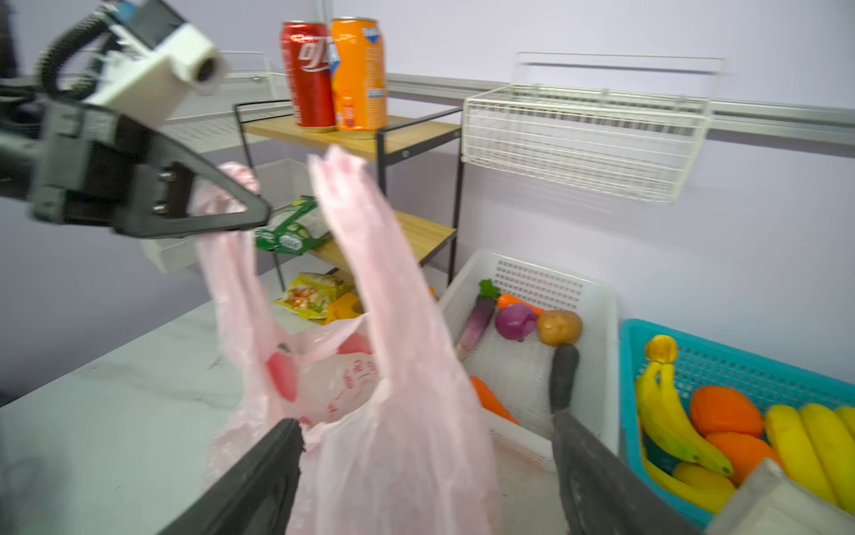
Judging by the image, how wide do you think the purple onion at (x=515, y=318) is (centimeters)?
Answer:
I'd estimate 6.9 cm.
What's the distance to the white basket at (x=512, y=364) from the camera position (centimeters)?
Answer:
I'd say 52.3 cm.
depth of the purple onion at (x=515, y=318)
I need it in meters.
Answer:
Roughly 0.534 m from the viewpoint.
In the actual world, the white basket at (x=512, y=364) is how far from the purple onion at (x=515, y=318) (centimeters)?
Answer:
Straight line: 7.5 cm.
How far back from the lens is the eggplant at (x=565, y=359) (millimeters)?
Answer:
I'd say 487 mm.
